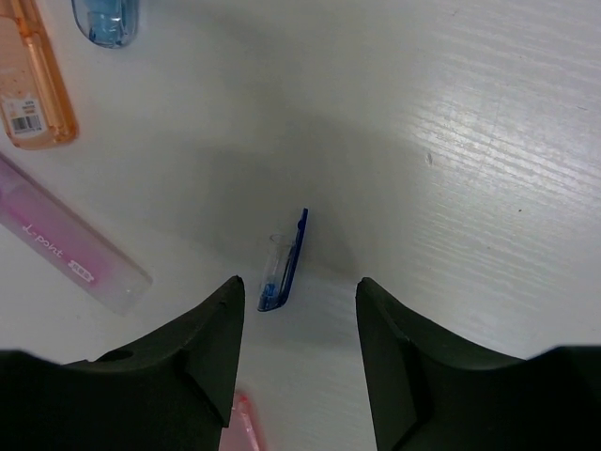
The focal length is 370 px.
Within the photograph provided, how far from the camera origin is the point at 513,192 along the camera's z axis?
0.136 m

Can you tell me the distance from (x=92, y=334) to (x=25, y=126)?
0.106m

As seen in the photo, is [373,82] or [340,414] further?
[340,414]

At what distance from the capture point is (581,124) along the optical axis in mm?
125

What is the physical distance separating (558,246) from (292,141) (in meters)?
0.109

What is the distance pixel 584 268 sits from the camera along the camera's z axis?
0.459 ft

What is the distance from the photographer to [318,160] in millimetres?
144

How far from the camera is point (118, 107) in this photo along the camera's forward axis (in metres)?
0.151

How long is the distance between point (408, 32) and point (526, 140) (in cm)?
5.6

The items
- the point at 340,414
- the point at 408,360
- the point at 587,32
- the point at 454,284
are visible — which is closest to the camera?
the point at 408,360

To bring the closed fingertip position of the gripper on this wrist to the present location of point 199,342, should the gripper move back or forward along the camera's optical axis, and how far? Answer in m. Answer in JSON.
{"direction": "back", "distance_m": 0.066}

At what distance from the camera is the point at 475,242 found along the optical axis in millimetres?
144

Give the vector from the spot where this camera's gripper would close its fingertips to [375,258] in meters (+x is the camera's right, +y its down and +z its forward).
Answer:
(0.031, -0.010, 0.004)

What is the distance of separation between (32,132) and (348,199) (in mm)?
131

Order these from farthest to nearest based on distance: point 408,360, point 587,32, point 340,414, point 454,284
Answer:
1. point 340,414
2. point 454,284
3. point 587,32
4. point 408,360

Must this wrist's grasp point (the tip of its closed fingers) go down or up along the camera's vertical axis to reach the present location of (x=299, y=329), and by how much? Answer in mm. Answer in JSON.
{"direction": "down", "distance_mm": 24}

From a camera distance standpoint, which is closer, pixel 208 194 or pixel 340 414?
pixel 208 194

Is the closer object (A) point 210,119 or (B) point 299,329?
(A) point 210,119

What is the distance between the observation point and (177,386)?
0.067 m

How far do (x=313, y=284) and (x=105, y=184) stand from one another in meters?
0.102

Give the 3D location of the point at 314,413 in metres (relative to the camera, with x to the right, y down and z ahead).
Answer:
(0.003, 0.092, 0.183)

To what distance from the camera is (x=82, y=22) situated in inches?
5.55

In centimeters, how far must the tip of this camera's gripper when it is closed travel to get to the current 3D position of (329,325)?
3.0

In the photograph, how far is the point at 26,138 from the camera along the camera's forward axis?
0.149 metres

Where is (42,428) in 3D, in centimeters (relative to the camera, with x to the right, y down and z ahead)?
(-2.7, 2.1, 3.8)

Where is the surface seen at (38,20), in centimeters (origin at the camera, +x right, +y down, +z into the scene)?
(-10.4, -8.1, 14.2)
